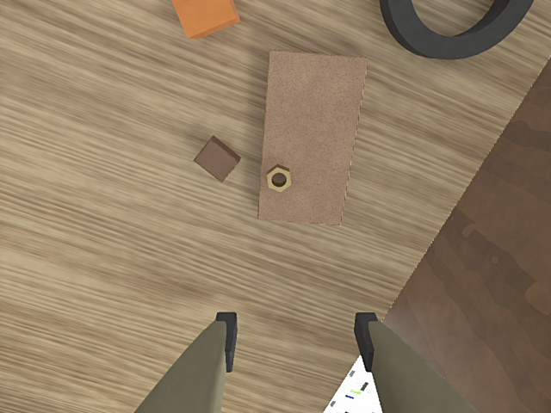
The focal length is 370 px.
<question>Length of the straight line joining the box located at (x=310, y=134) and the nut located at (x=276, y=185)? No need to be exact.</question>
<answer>5 cm</answer>
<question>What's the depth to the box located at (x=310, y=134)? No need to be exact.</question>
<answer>30 cm</answer>
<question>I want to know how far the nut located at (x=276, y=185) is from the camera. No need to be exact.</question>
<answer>32 cm</answer>
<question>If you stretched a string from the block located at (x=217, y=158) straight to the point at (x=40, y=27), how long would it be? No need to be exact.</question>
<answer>17 cm</answer>
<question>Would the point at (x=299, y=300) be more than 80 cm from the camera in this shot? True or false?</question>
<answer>False</answer>
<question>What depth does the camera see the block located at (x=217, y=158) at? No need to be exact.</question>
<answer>32 cm</answer>
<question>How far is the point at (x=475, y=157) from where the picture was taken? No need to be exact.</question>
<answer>33 cm</answer>
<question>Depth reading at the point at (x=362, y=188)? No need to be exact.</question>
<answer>35 cm</answer>
